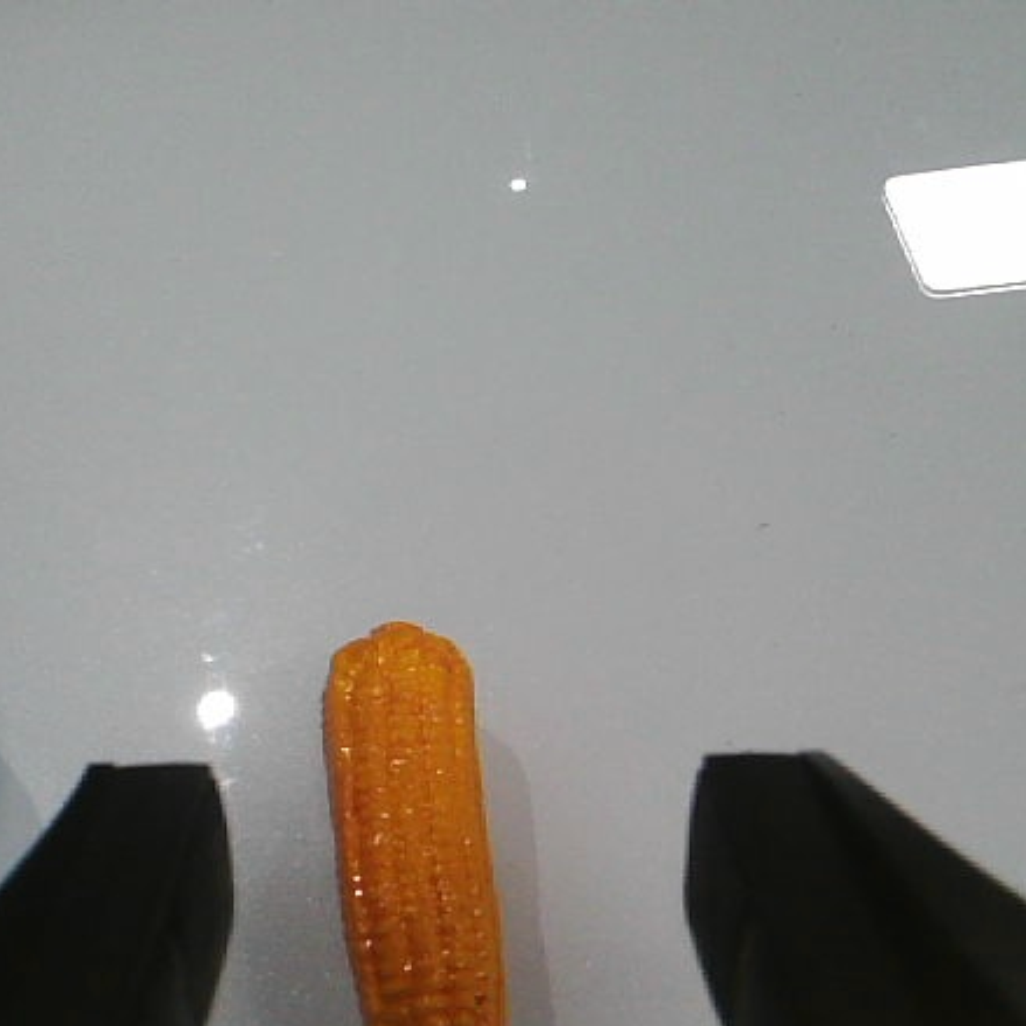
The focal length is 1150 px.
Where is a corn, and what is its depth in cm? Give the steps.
Location: (398, 702)
Edges: (342, 881), (488, 865)
Apparent size = sqrt((488 - 342)**2 + (881 - 865)**2) = 147 px
True size ~ 3.9 cm
Depth = focal length * true size / apparent size = 1150 * 3.9 / 147 = 30.5 cm
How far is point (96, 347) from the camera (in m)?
0.491
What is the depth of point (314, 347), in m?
0.477
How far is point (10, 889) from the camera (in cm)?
9.3
